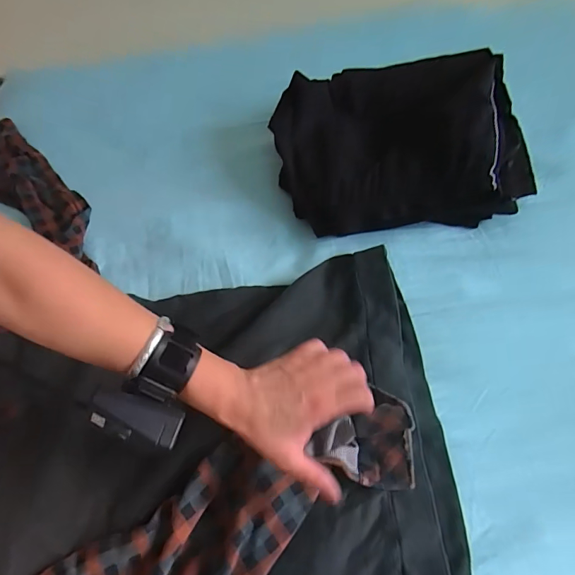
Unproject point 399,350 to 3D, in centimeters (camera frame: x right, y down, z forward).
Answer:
(13.1, 7.3, 48.7)

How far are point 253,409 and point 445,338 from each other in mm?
267

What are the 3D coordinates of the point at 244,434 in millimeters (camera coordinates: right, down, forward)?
(-36, 123, 352)

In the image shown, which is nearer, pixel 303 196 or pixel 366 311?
pixel 366 311

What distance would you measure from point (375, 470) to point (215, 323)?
236 millimetres

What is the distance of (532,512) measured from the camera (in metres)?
0.41

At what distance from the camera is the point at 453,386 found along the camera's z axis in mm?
472

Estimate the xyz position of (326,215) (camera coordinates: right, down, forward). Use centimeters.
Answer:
(5.4, -10.0, 57.7)

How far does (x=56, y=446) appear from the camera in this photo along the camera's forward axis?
45.9 centimetres

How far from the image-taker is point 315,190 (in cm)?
57.9

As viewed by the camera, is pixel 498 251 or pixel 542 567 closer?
pixel 542 567

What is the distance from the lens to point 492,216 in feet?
1.91

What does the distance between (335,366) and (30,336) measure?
0.25 metres

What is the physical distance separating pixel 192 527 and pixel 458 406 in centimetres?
30.1

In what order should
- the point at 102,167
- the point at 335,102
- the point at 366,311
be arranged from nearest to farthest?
the point at 366,311
the point at 335,102
the point at 102,167

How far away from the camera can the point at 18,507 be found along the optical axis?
0.42 m

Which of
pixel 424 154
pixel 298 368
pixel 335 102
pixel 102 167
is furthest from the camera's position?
pixel 102 167

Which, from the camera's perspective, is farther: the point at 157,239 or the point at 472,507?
the point at 157,239

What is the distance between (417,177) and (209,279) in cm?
30.4

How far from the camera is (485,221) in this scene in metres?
0.59

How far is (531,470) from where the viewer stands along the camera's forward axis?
0.42 meters

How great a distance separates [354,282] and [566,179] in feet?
1.28

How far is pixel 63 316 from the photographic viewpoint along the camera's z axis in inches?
11.74
